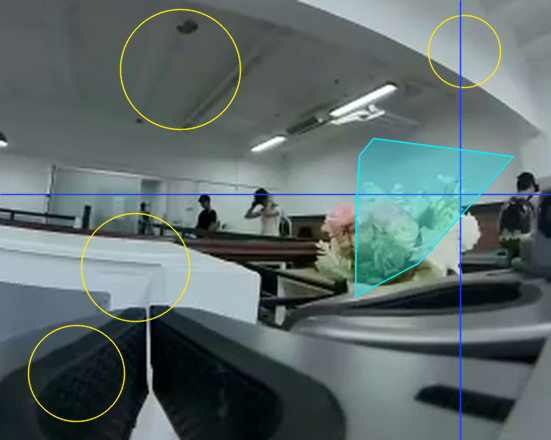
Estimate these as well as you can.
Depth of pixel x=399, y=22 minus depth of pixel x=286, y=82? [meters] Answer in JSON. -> {"result_m": -2.56}
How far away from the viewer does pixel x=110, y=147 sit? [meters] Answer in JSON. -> {"result_m": 4.52}
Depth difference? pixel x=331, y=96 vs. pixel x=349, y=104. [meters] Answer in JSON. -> {"result_m": 0.67}
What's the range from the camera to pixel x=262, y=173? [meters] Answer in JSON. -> {"result_m": 6.28}
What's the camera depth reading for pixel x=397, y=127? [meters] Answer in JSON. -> {"result_m": 5.39}
